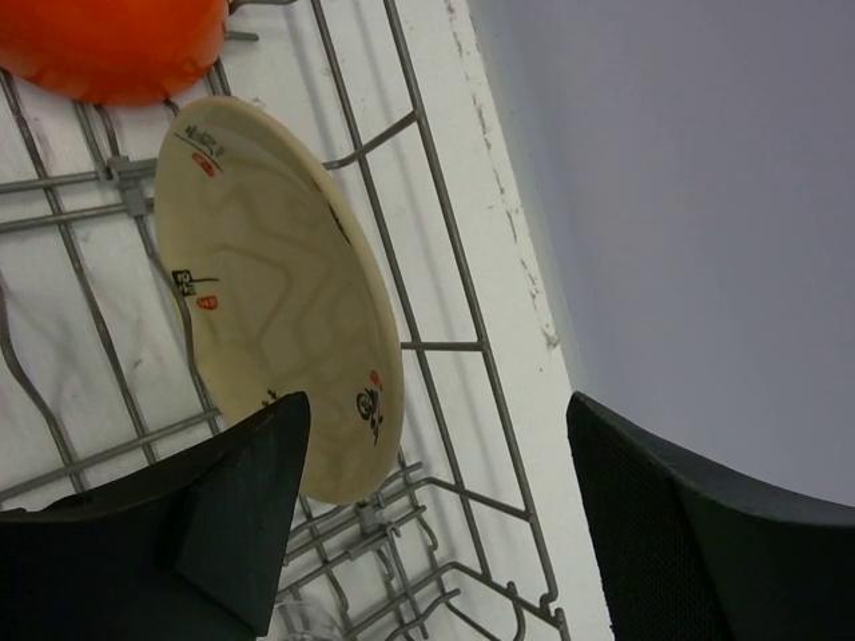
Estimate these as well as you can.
Sliding the camera sideways to get the orange bowl near (x=102, y=52) out of the shot quickest, which way should it move, left or right? right
In a horizontally flipped print of this photo, which half, right or left, should you tell a friend to check for the round beige plate near (x=269, y=259)? right
Does a leftward nudge carry the round beige plate near (x=269, y=259) away from the centre or toward the centre of the image? away from the centre
